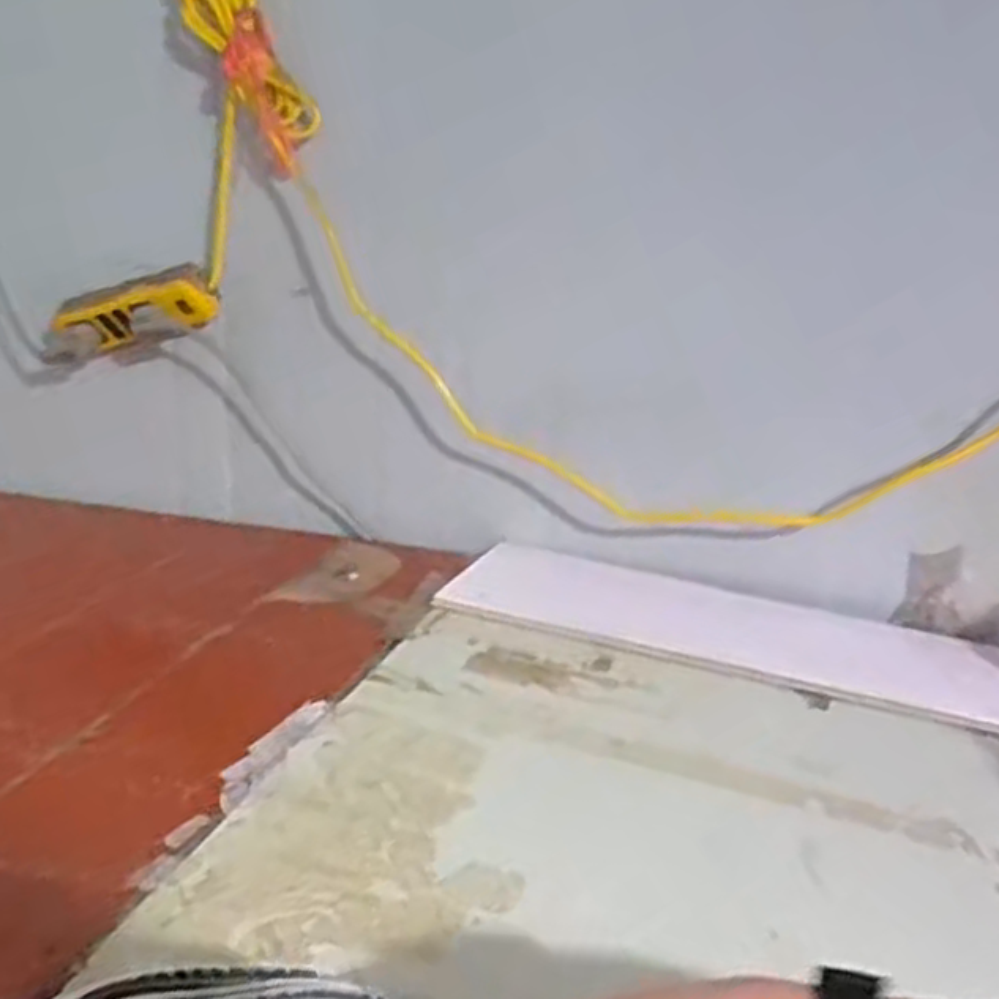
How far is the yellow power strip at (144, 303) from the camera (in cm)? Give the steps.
Edges: (51, 343), (219, 293)
Actual size: about 18.6 cm
Size in the image = sqrt((219 - 51)^2 + (343 - 293)^2) = 175 px
Focal length: about 1010 px
Distance from the camera = focal length * actual size / size in the image = 1010 * 18.6 / 175 = 107.3 cm
